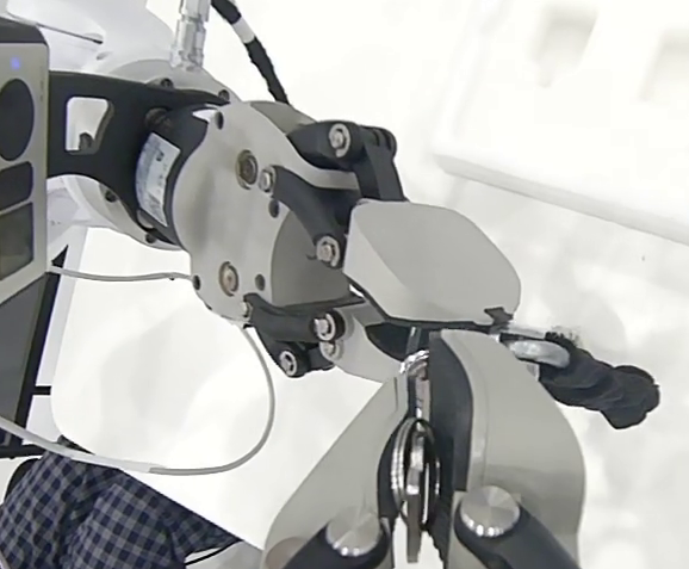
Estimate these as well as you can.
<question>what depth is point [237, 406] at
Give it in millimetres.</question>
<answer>561 millimetres</answer>
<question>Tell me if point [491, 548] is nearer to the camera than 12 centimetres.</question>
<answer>yes</answer>
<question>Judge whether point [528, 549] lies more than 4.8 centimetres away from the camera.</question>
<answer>yes</answer>
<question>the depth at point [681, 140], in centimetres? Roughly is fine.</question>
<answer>36 centimetres</answer>
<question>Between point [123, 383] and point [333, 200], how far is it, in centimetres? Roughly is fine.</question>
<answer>54 centimetres</answer>
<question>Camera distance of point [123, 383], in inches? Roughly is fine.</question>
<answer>25 inches</answer>
